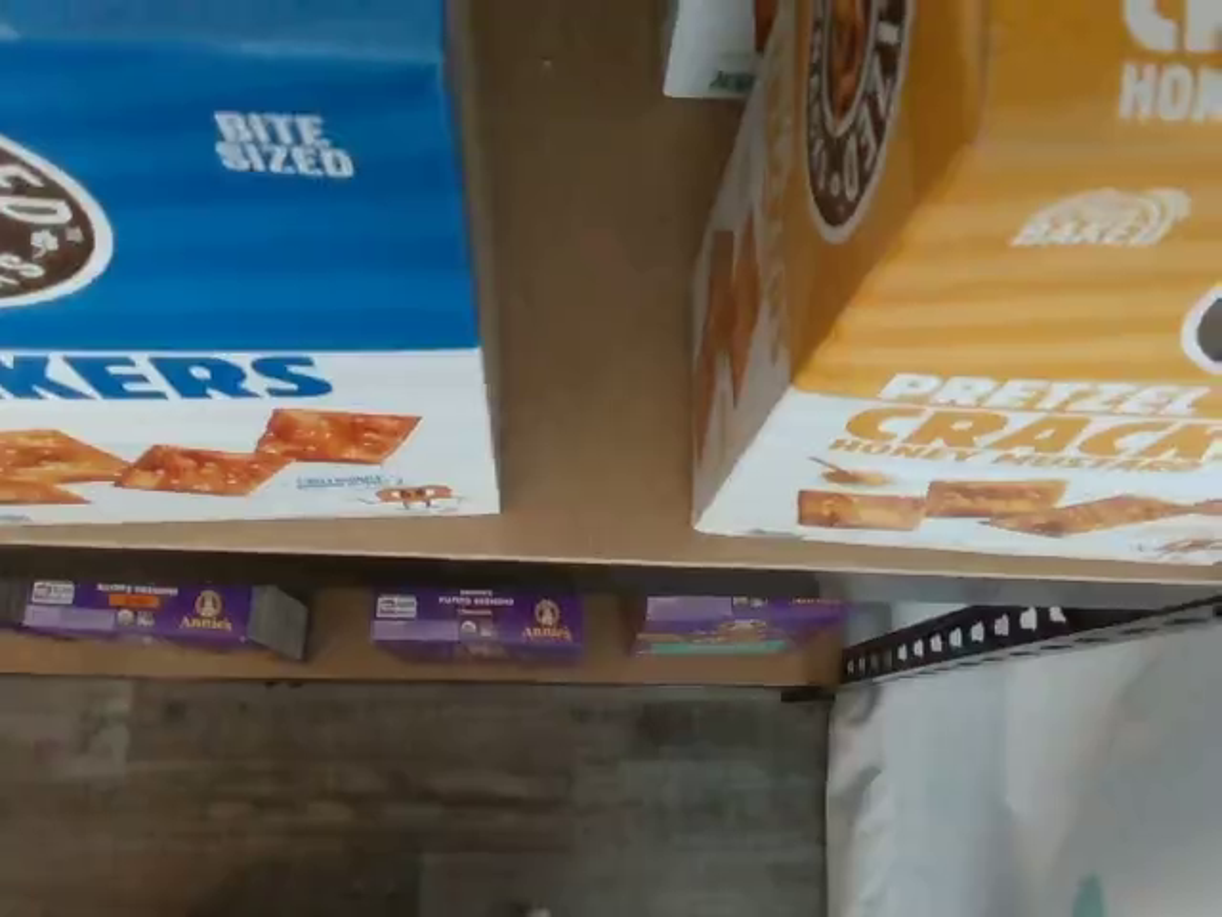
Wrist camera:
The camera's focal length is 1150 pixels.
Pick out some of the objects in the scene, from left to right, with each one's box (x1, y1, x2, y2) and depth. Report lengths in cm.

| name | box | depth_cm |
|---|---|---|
| blue cracker box | [0, 0, 498, 523] | 14.9 |
| purple snack box | [2, 581, 309, 659] | 73.4 |
| purple snack box | [370, 588, 584, 665] | 74.4 |
| purple snack box | [634, 596, 844, 655] | 78.5 |
| orange pretzel cracker box | [693, 0, 1222, 564] | 13.8 |

